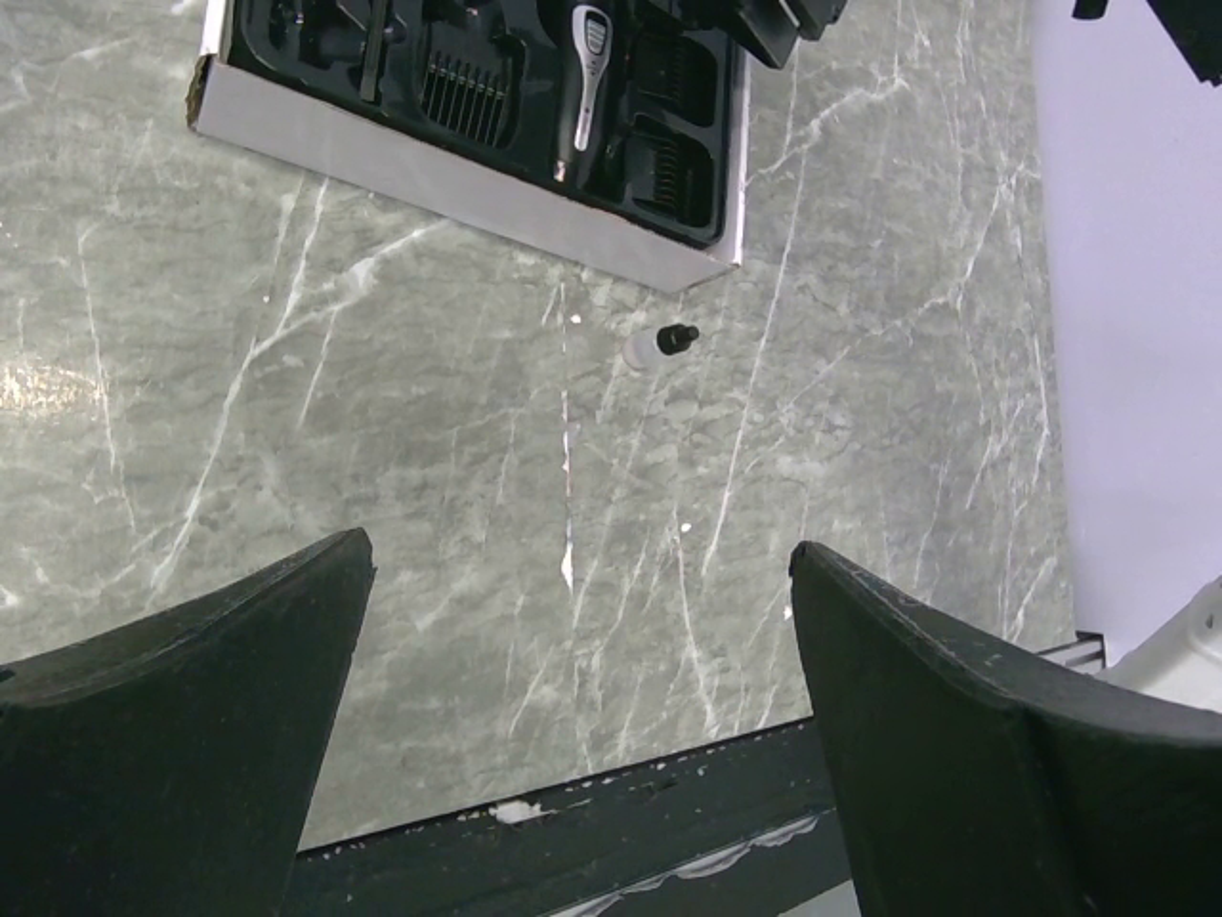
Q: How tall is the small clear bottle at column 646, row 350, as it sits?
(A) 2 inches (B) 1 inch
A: (A)
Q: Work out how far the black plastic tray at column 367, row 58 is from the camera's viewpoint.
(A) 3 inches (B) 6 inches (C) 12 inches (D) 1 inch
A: (C)
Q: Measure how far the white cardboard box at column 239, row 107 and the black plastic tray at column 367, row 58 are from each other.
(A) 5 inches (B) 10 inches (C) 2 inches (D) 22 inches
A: (C)
